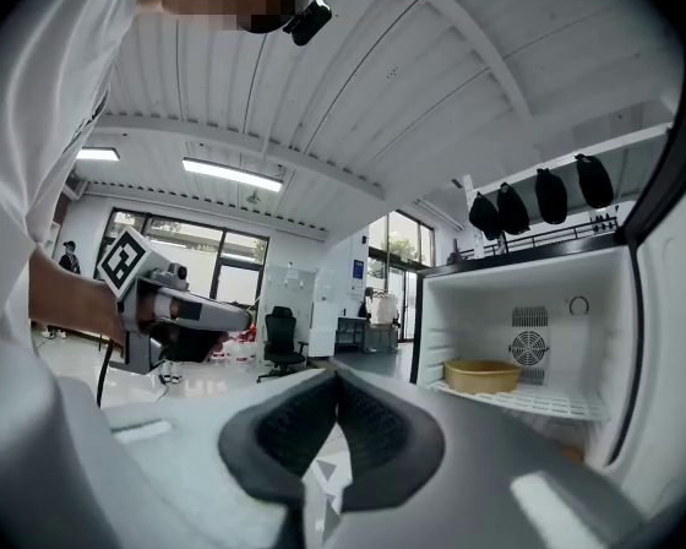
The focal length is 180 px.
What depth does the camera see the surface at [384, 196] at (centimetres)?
254 centimeters

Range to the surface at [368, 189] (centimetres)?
239 centimeters

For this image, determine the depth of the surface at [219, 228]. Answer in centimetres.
322 centimeters

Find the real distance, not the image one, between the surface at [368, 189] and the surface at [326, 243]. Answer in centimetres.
185 centimeters

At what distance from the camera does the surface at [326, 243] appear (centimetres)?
404 centimeters

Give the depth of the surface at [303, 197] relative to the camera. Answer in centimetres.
285 centimeters

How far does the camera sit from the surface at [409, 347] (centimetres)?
451 centimeters

